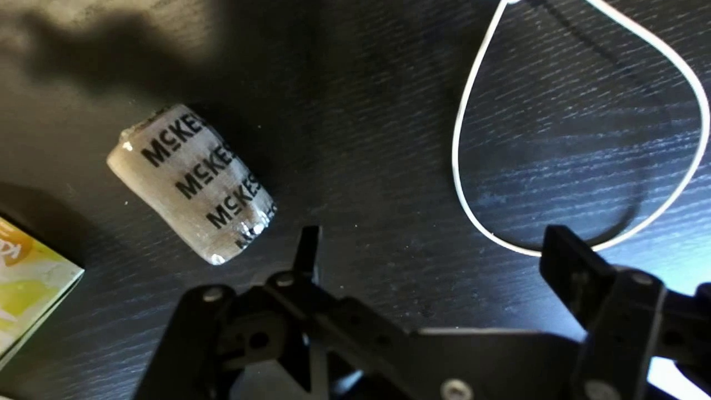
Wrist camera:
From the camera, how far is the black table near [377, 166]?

23.1 centimeters.

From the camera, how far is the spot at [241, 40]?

20.0 centimeters.

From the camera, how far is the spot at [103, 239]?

25.6 centimeters.

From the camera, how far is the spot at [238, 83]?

21.0 centimeters.

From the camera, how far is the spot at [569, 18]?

19.2 centimeters.

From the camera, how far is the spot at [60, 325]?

28.7 centimeters.

